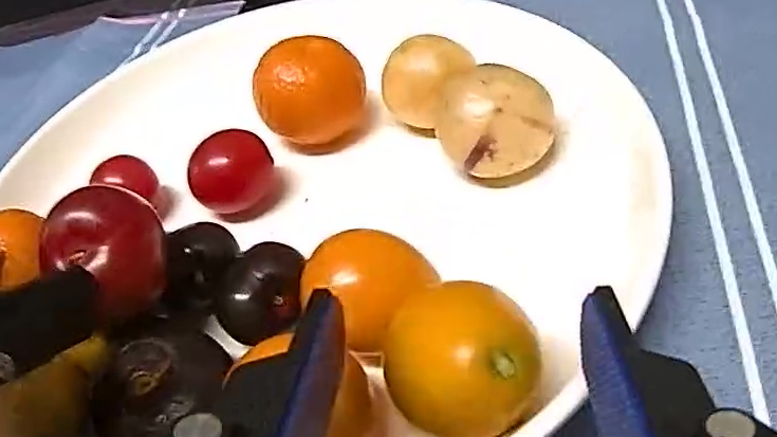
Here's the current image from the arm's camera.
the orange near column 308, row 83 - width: 4 cm
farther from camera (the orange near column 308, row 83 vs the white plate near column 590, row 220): The orange
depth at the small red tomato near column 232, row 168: 22 cm
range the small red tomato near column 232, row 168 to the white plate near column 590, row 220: 12 cm
